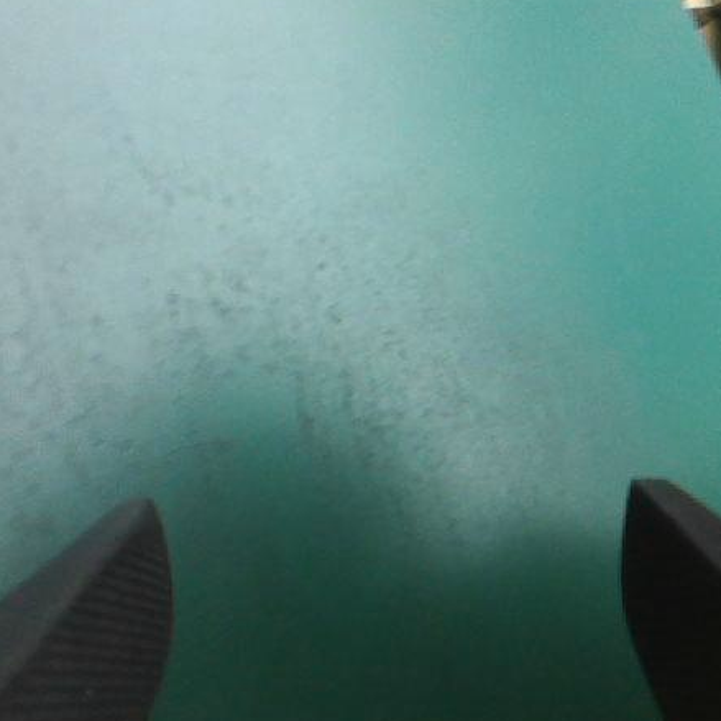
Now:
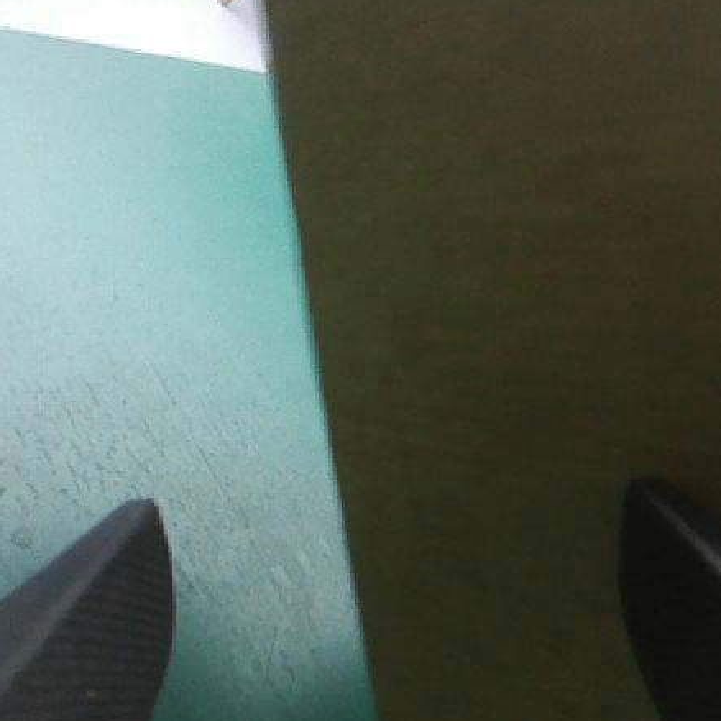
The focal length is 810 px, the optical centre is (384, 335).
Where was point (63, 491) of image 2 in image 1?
[367, 280]
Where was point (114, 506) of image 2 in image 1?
[407, 306]
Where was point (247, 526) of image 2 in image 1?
[515, 359]
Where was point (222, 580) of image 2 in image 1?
[490, 402]
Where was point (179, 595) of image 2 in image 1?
[454, 404]
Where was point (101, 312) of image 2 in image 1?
[411, 119]
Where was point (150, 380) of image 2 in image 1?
[447, 196]
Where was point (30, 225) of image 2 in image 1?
[358, 18]
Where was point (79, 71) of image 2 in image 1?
out of view
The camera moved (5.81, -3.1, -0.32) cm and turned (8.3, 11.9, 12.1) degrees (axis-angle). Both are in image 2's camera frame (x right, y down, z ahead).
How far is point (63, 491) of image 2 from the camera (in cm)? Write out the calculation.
Match in image 1: (367, 280)
Lens distortion: small
Without the rotation = (367, 280) rotated by (-8.3, -11.9, -12.1) degrees = (197, 420)
Parallax in x = 197 − 63 = 134 px
Pixels from centre = 197 − 384 = -187 px
Depth = (focal length × move right − pixels from centre × move ahead) ÷ parallax = (810 × 5.81 − (-187) × (-0.32)) ÷ 134 = (4706.1 − 59.84) ÷ 134 = 4646.26 ÷ 134 = 34.7 cm
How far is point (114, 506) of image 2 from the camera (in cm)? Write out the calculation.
Match in image 1: (407, 306)
Lens distortion: small
Without the rotation = (407, 306) rotated by (-8.3, -11.9, -12.1) degrees = (244, 438)
Parallax in x = 244 − 114 = 130 px
Pixels from centre = 244 − 384 = -140 px
Depth = (focal length × move right − pixels from centre × move ahead) ÷ parallax = (810 × 5.81 − (-140) × (-0.32)) ÷ 130 = (4706.1 − 44.8) ÷ 130 = 4661.3 ÷ 130 = 35.9 cm
